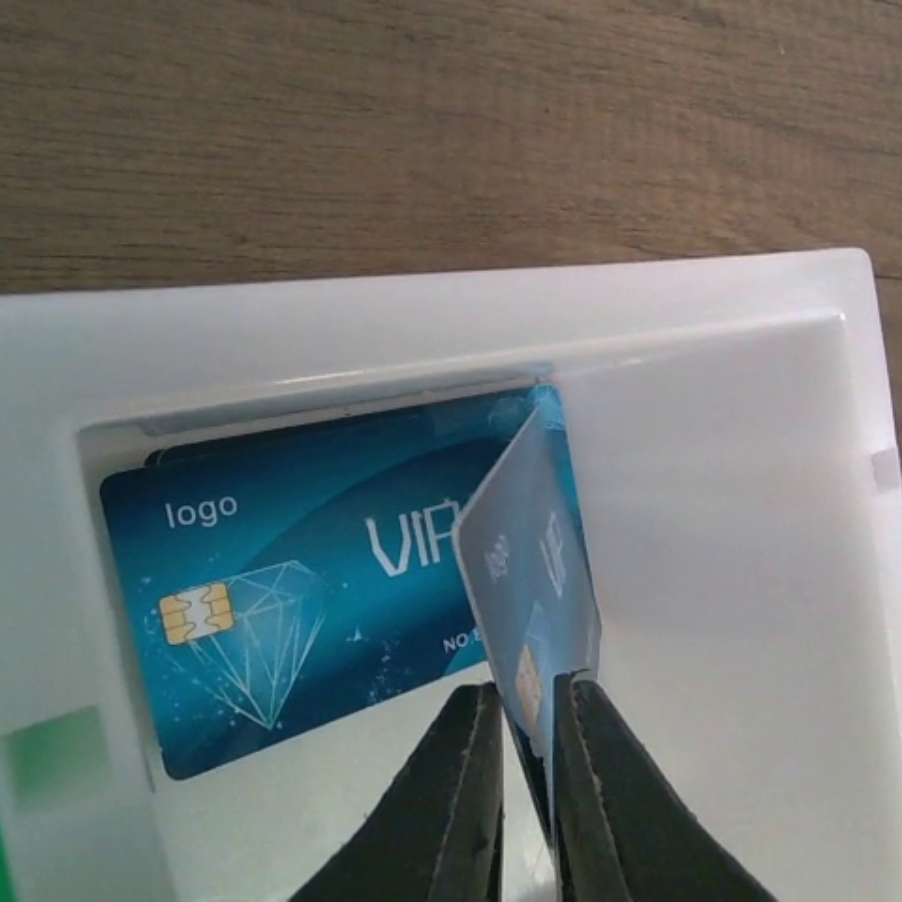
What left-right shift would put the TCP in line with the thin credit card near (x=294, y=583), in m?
left 0.043

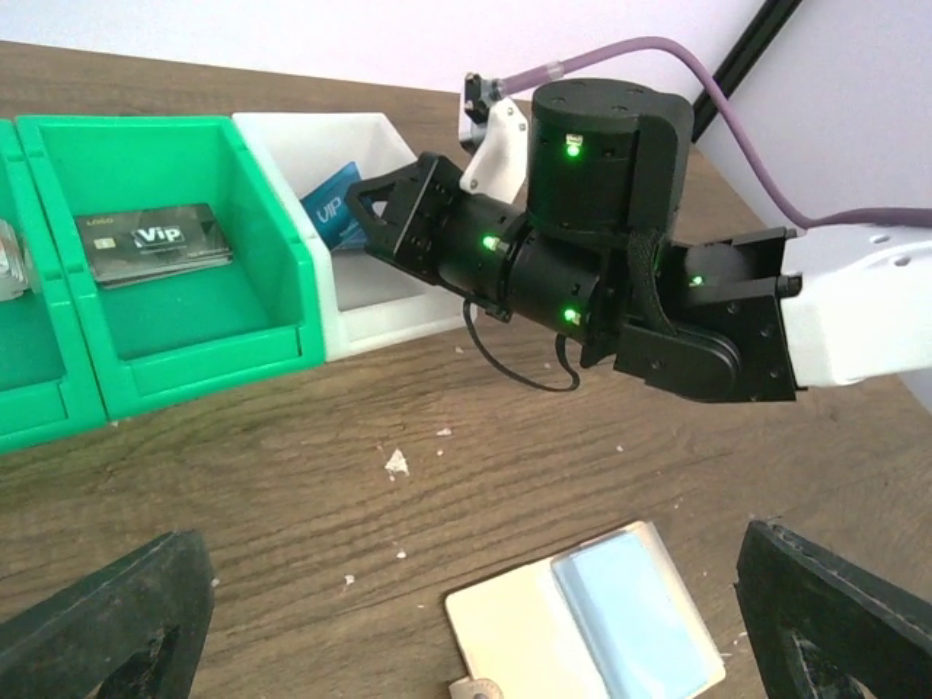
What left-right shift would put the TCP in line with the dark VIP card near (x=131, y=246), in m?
left 0.229

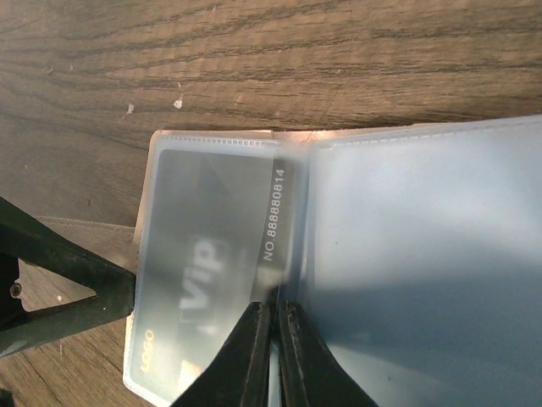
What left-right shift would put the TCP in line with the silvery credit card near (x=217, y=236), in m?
left 0.018

